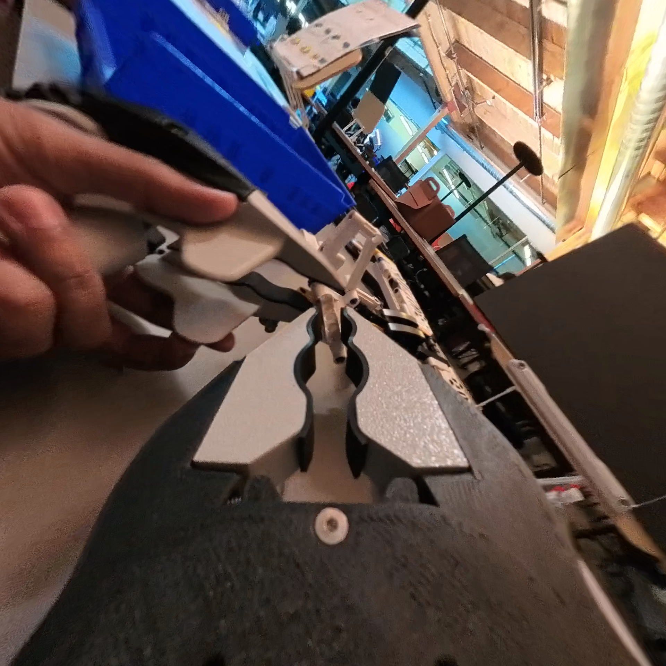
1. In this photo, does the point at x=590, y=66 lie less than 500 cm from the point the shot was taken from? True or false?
true
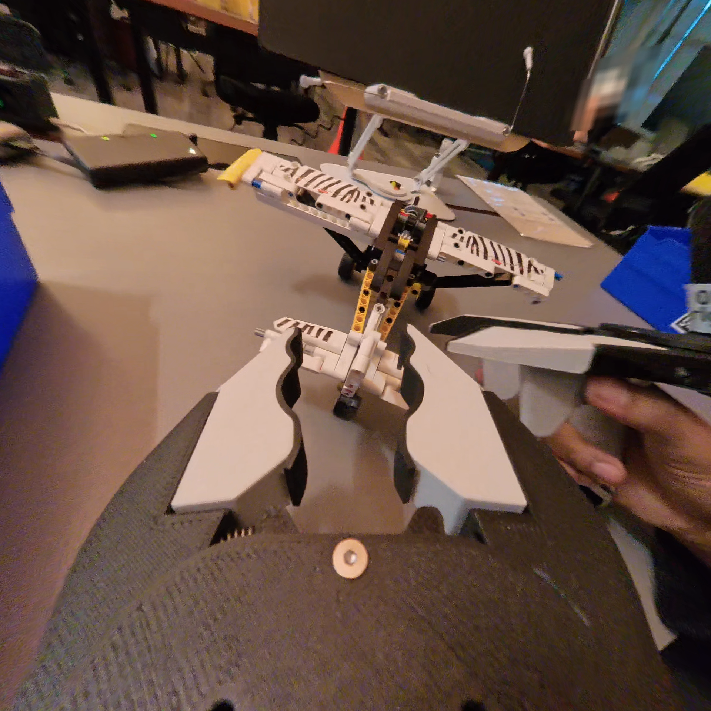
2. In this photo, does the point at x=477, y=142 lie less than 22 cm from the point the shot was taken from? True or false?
false
